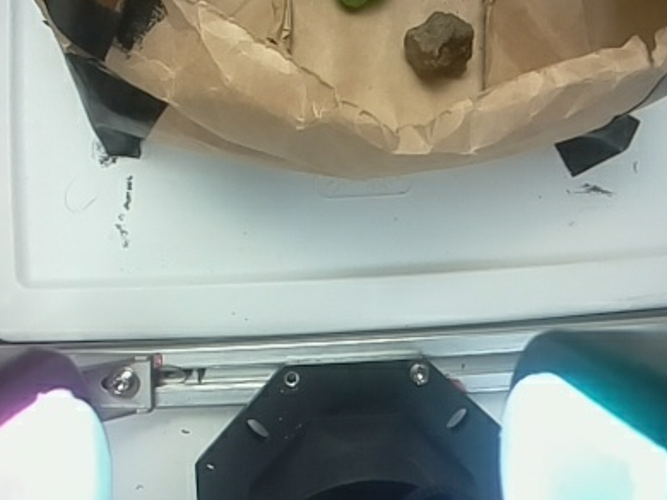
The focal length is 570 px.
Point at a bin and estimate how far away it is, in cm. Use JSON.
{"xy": [327, 120], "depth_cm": 15.2}
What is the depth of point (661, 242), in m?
0.285
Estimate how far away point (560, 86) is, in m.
0.156
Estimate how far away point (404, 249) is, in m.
0.289
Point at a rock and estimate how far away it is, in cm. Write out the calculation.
Location: (442, 43)
Edge pixels: (404, 47), (472, 47)
Span in the image = 472 - 404 = 68 px
Actual span ≈ 3.3 cm
Depth = focal length × actual span / span in the image = 570 × 3.3 / 68 = 27.7 cm
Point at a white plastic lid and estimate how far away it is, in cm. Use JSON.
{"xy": [361, 245], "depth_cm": 29.0}
